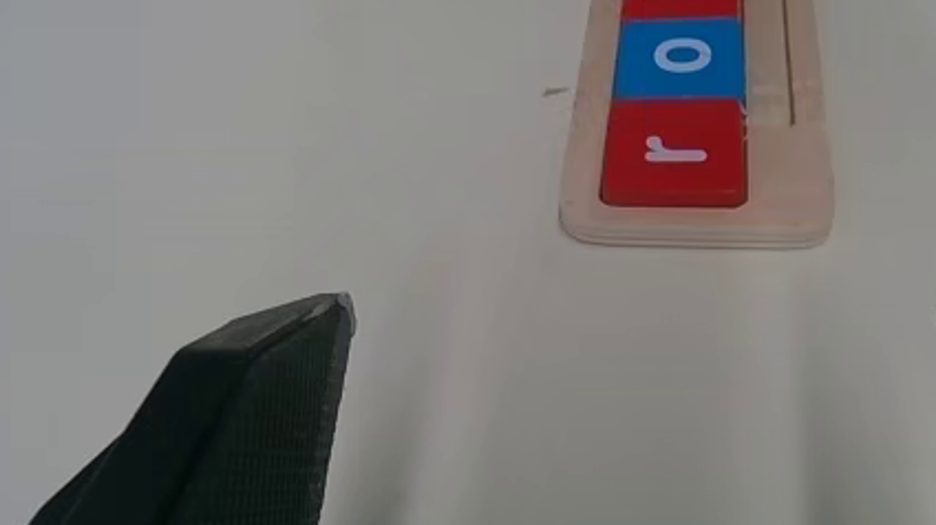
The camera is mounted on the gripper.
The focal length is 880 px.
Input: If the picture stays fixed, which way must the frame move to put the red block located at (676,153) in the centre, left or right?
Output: right
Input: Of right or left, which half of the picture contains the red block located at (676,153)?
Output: right
